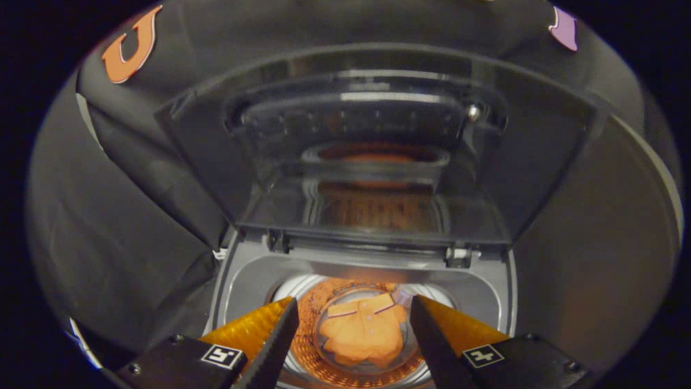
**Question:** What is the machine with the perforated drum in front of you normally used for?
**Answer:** Washing clothes

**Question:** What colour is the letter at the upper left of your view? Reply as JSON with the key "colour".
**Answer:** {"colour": "orange"}

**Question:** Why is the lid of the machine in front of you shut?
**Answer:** It isn't shut; the lid is standing open.

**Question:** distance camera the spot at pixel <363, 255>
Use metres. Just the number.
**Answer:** 0.236

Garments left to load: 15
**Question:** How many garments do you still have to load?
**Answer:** 15 garments

